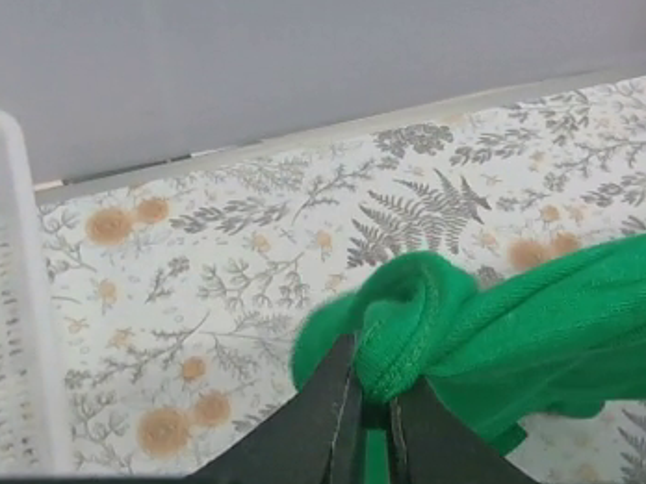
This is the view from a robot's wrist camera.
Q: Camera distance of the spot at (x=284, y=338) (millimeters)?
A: 622 mm
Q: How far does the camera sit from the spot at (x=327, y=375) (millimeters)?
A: 119 mm
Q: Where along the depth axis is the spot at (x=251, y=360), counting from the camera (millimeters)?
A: 610 mm
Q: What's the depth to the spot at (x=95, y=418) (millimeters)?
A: 581 mm
